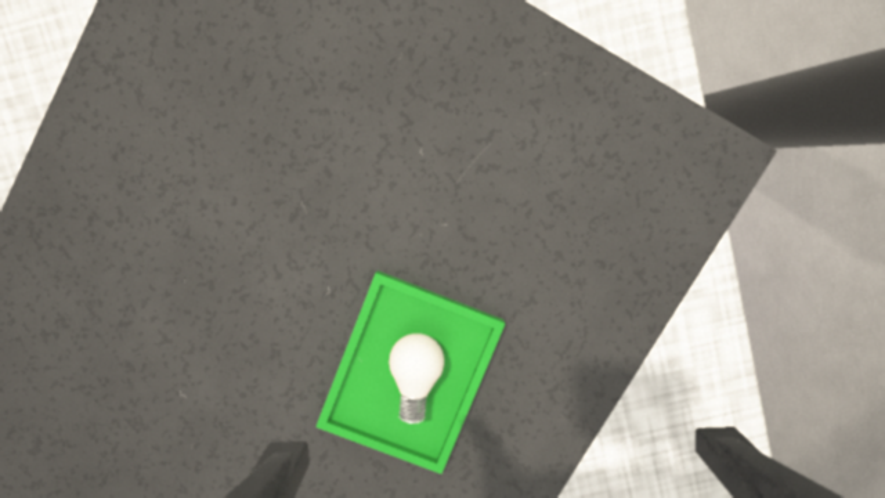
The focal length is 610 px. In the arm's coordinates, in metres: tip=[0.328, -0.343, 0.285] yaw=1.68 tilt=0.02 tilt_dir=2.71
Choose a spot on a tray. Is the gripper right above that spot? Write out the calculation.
Tray: pixel (375, 390)
Spot straight below the gripper: (466, 275)
Offset right in the image: about -0.064 m
Offset up in the image: about -0.075 m
Image right, in the arm's axes = (cos(yaw), sin(yaw)) = (cos(1.68), sin(1.68)) = (-0.109, 0.994)
Image up, in the arm's axes = (-sin(yaw), cos(yaw)) = (-0.994, -0.109)
Move = offset right * image right + offset up * image up = -0.064 * (-0.109, 0.994) + (-0.075) * (-0.994, -0.109) = (0.082, -0.055) m
Goal = tip + move = (0.328, -0.343) + (0.082, -0.055) = (0.410, -0.398) m
Length of the move = sqrt(0.082^2 + (-0.055)^2) = 0.099 m
Lined up (within 0.02 m)? 0.099 >= 0.02, so no
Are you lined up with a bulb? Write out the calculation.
Bulb: pixel (415, 374)
Spot straight below the gripper: (466, 275)
Offset right in the image: about -0.035 m
Offset up in the image: about -0.053 m
Image right, in the arm's axes = (cos(yaw), sin(yaw)) = (cos(1.68), sin(1.68)) = (-0.109, 0.994)
Image up, in the arm's axes = (-sin(yaw), cos(yaw)) = (-0.994, -0.109)
Move = offset right * image right + offset up * image up = -0.035 * (-0.109, 0.994) + (-0.053) * (-0.994, -0.109) = (0.056, -0.029) m
Goal = tip + move = (0.328, -0.343) + (0.056, -0.029) = (0.384, -0.372) m
Length of the move = sqrt(0.056^2 + (-0.029)^2) = 0.063 m
Lined up (within 0.02 m)? 0.063 >= 0.02, so no
